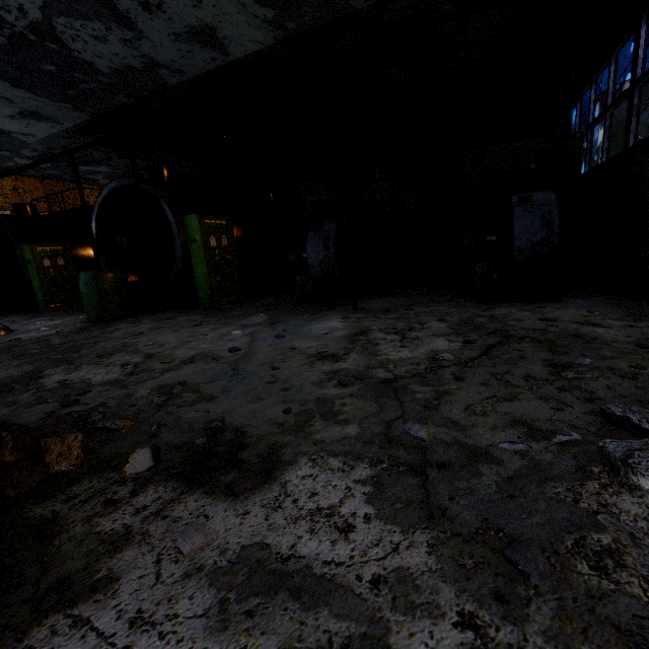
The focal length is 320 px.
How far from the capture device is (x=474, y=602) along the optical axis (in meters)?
1.16

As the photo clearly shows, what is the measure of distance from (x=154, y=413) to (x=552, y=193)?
22.3 ft

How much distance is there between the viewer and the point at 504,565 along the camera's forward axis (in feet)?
4.19

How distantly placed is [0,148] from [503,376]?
21.1 m

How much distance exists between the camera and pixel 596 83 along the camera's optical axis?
8.48 meters

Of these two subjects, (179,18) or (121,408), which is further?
(179,18)

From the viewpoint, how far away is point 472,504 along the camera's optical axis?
1.58 metres

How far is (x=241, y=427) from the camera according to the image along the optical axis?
8.22 feet

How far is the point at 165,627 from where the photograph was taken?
1.17 metres

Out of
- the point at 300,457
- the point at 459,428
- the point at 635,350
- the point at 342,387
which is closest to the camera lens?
the point at 300,457

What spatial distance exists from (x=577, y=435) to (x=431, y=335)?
8.22ft

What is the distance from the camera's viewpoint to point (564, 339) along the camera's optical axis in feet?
12.4

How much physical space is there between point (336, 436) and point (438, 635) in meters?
1.25

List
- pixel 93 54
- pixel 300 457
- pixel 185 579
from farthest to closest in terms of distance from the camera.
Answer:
pixel 93 54, pixel 300 457, pixel 185 579

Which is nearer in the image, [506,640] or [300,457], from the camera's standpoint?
[506,640]

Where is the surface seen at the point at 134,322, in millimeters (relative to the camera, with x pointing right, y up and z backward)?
(-4546, 36, -7758)

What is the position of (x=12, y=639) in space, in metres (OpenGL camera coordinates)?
(-1.14, -1.15, -1.18)

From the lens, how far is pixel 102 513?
1753 mm

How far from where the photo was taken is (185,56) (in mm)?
9102

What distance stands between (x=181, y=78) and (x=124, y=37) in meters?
2.19

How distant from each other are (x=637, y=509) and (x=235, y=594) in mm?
1784

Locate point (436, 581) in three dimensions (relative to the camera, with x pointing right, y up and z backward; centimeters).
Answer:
(43, -98, -124)

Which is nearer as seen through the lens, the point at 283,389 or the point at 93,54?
the point at 283,389
